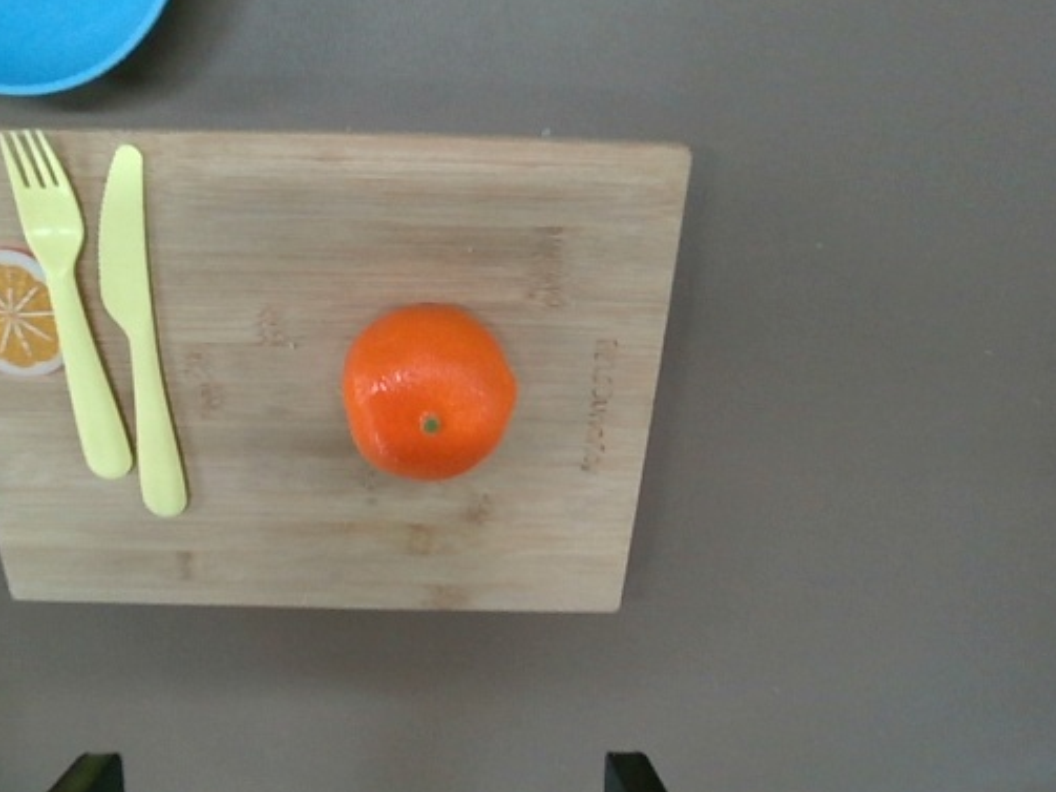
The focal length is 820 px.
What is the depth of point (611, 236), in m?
0.350
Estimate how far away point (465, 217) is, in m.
0.346
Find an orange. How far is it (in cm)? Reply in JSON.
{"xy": [427, 379], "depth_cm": 32.5}
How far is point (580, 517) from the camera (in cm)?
41.3
